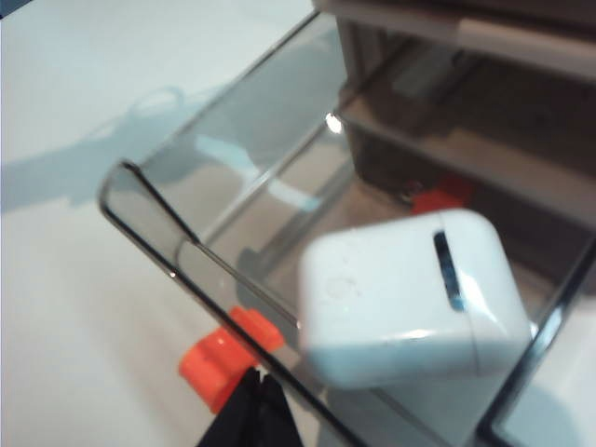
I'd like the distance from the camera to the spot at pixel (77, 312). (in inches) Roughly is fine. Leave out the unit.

9

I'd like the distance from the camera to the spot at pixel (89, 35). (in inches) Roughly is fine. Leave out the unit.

19

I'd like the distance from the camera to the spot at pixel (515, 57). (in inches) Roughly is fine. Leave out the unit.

4

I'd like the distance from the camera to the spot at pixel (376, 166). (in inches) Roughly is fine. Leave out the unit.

8

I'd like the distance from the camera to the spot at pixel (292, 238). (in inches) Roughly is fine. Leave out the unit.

9

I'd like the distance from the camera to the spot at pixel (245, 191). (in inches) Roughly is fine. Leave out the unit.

10

